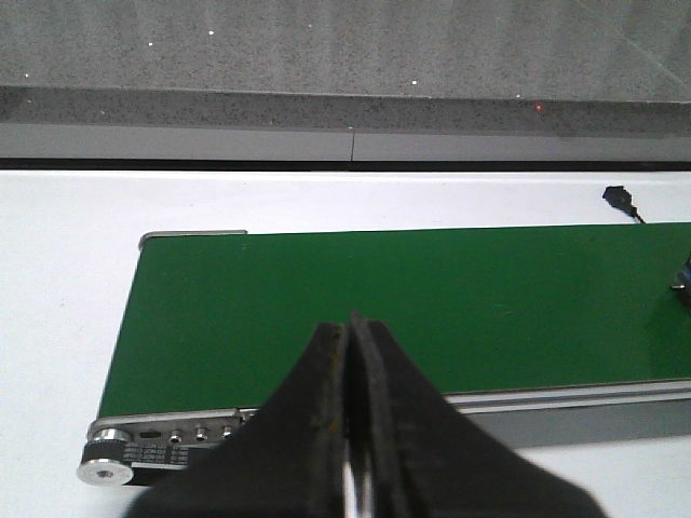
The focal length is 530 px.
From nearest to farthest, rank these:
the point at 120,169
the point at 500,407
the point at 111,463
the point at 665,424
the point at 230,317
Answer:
the point at 111,463 → the point at 500,407 → the point at 230,317 → the point at 665,424 → the point at 120,169

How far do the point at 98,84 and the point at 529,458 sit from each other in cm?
50.4

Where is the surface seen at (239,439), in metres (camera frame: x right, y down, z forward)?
(-0.014, 0.027, 0.070)

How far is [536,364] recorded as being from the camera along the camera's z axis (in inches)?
13.37

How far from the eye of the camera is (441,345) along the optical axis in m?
0.35

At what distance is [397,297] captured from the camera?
377mm

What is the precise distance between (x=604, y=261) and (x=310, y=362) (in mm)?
380

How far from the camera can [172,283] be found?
14.69 inches

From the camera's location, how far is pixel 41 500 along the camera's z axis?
324 millimetres

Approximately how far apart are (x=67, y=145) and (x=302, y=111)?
257 mm

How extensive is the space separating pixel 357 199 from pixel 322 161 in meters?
0.07

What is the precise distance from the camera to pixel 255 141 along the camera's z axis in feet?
1.91

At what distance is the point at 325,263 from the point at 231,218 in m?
0.17

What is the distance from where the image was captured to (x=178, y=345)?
0.33 meters

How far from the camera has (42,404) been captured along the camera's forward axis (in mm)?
373

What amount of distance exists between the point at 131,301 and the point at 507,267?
0.27m

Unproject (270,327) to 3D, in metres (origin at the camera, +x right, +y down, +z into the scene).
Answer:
(-0.050, 0.061, 0.350)

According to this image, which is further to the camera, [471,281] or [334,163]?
[334,163]

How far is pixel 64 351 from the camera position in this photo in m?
0.41

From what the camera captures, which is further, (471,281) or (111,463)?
(471,281)

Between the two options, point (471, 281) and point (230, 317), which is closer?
point (230, 317)

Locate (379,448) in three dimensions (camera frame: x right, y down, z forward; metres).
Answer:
(0.005, 0.029, 0.073)

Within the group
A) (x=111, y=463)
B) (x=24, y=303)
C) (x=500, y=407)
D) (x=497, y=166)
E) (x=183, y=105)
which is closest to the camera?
(x=111, y=463)
